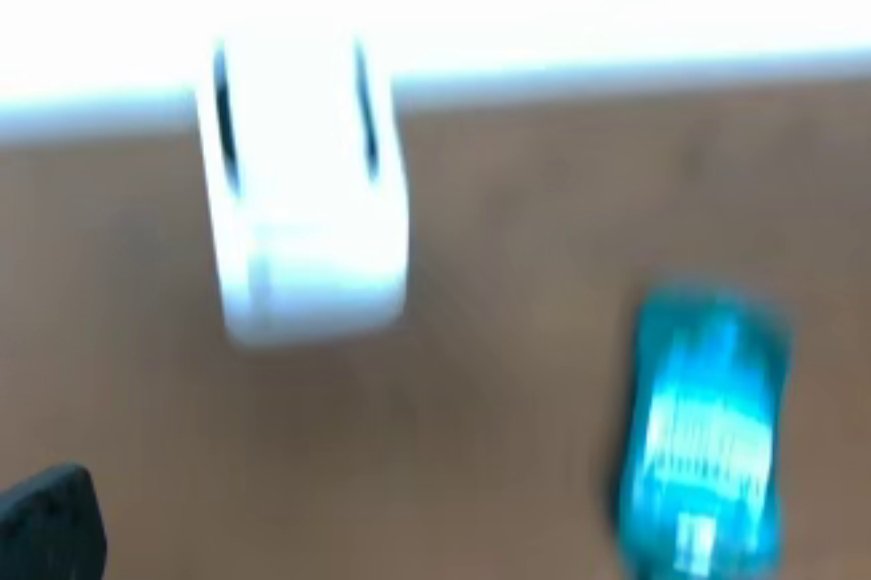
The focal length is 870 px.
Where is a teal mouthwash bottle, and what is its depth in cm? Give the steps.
Location: (701, 511)
Edges: (622, 485), (774, 492)
Size in the image = √((774 - 622)² + (492 - 485)²) = 152 px
Actual size ≈ 6.8 cm
Distance from the camera = focal length × actual size / size in the image = 870 × 6.8 / 152 = 38.9 cm
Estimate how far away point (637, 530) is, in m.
0.369
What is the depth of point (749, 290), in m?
0.498
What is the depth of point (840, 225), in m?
0.544
